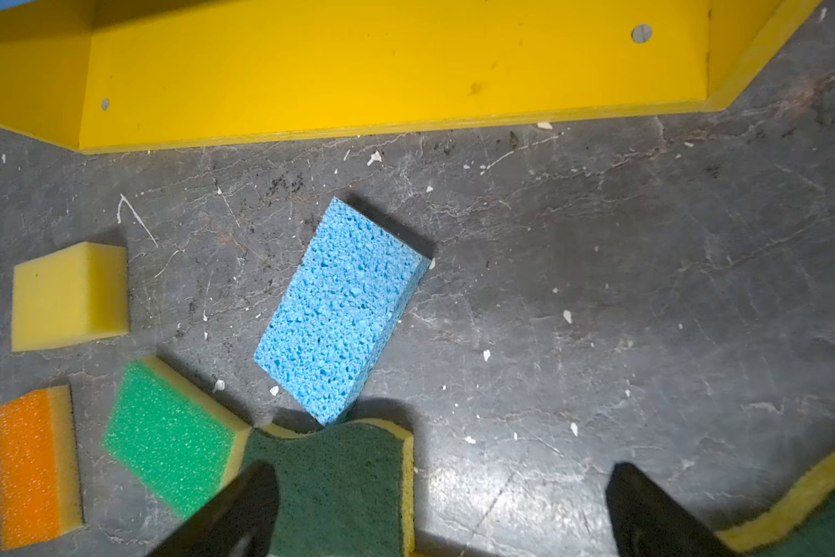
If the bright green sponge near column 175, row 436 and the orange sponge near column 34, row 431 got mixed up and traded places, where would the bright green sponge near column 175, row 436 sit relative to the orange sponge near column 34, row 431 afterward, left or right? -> left
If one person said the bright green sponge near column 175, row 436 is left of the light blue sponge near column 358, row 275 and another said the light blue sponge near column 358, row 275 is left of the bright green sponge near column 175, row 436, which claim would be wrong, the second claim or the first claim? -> the second claim
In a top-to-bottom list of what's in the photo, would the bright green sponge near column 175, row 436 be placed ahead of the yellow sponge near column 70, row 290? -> no
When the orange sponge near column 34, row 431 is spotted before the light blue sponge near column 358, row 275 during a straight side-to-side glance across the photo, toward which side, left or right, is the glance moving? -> right
